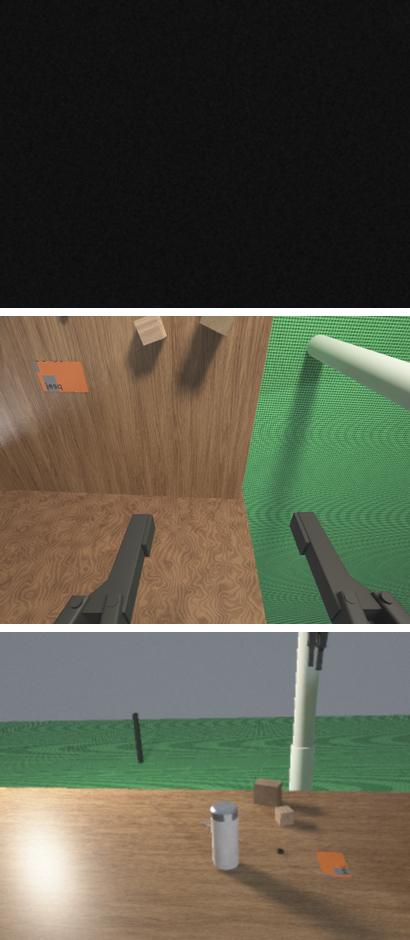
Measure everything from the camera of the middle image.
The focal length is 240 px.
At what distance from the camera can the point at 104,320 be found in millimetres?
384

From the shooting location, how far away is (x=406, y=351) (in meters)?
1.071

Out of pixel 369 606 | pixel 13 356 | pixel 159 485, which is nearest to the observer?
pixel 369 606

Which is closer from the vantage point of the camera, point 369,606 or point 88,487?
point 369,606

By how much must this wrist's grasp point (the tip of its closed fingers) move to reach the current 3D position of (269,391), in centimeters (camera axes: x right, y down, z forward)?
(31.3, -42.2, 104.4)

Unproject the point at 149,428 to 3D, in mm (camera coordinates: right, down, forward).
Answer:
(-117, -87, 497)

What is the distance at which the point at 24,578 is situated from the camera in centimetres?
42.0

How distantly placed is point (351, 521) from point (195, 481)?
1635 millimetres

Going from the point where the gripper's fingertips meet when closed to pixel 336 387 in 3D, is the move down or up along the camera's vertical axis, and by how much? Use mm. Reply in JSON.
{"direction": "up", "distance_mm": 437}

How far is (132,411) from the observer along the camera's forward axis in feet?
1.561

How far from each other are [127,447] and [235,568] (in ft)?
1.114

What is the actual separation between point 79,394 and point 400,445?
1.640 m

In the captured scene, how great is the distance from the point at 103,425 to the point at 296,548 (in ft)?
6.189

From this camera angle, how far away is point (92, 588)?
41.1 centimetres

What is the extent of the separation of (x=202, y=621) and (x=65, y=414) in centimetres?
46.4

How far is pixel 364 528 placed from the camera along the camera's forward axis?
70.22 inches

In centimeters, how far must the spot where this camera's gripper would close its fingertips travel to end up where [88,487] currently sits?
54.8

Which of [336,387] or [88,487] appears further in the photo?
[336,387]

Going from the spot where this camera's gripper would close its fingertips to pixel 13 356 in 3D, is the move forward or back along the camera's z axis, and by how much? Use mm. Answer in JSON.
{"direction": "forward", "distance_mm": 276}

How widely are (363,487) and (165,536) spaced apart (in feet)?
5.006

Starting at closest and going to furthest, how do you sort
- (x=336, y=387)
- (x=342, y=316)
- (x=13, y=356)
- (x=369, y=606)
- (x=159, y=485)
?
1. (x=369, y=606)
2. (x=13, y=356)
3. (x=159, y=485)
4. (x=342, y=316)
5. (x=336, y=387)

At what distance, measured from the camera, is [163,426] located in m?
0.494

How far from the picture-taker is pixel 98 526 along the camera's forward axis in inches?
20.51

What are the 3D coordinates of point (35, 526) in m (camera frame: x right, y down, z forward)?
(-0.370, 0.123, 0.513)

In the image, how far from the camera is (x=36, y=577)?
42.2 centimetres

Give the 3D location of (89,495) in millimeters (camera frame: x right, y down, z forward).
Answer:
(-294, 64, 599)
